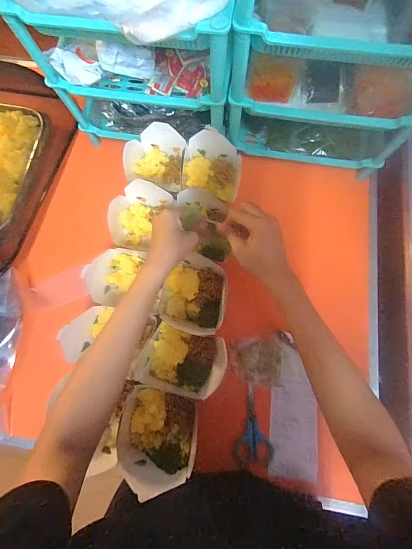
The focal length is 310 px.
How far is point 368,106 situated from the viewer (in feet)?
1.586

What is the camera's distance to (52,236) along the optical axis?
0.656 meters

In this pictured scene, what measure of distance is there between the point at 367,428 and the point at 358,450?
0.100ft

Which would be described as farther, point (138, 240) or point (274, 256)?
point (138, 240)

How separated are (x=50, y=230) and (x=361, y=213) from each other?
0.642m

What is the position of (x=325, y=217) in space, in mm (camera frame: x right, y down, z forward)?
(239, -120, 625)

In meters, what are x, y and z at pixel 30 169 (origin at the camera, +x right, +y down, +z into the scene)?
(-0.364, -0.220, 0.612)

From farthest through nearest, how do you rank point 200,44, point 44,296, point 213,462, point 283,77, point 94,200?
point 94,200 → point 44,296 → point 213,462 → point 283,77 → point 200,44

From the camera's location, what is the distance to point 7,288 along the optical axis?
0.566m

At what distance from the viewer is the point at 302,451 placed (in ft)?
1.913

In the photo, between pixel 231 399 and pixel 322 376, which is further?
pixel 231 399

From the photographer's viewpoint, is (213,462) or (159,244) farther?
(213,462)

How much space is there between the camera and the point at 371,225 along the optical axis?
2.138 feet

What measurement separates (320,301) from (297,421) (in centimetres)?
21.5

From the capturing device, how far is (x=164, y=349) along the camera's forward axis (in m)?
0.557

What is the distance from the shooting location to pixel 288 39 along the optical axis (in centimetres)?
35.0

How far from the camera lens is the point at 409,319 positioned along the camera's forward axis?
0.534 metres

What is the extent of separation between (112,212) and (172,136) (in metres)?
0.189

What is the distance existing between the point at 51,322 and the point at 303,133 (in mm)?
647

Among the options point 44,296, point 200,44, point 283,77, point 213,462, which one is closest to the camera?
point 200,44

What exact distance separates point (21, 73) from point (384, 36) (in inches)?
29.98

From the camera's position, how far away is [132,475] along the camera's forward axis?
0.497 m

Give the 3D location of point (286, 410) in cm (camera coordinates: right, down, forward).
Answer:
(13.8, 22.5, 59.2)
